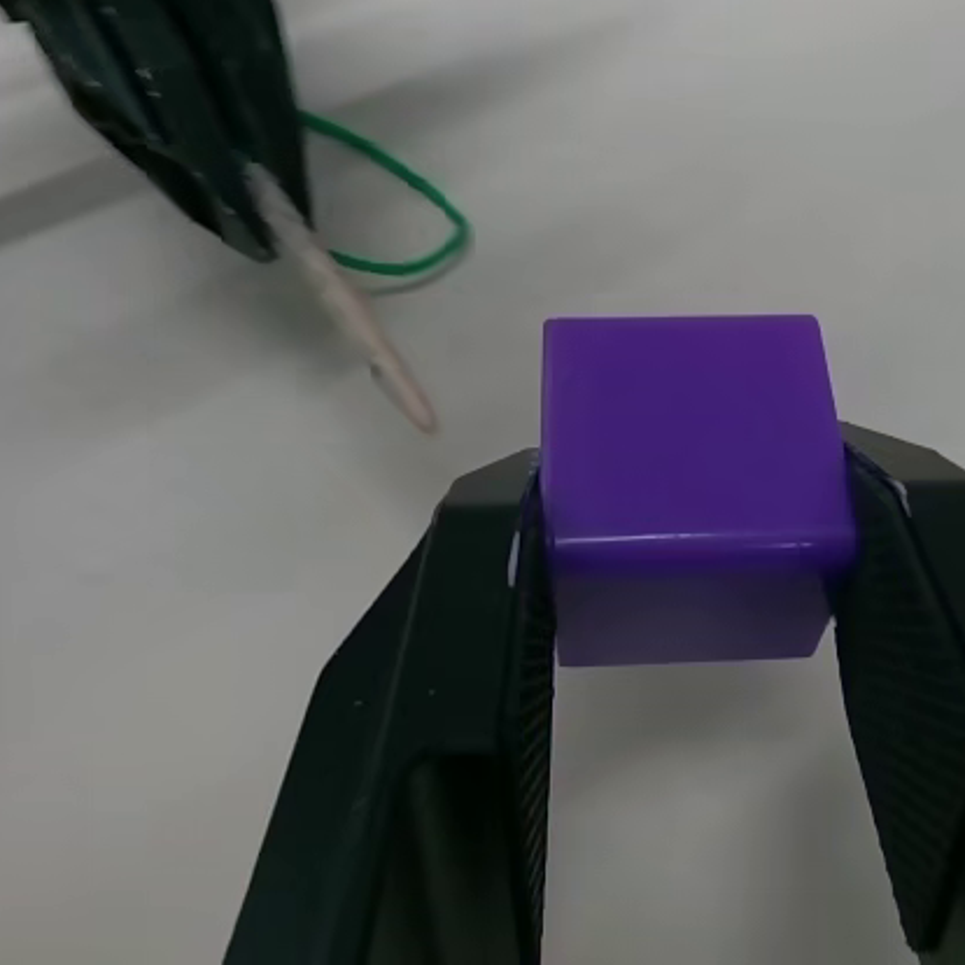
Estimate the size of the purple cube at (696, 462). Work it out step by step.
Actual size ~ 3.6 cm
Edge pixels: (691, 318), (703, 660)
Size in the image = sqrt((703 - 691)**2 + (660 - 318)**2) = 342 px
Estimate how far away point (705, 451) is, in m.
0.085
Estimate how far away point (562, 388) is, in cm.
9.1
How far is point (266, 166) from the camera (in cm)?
13.5
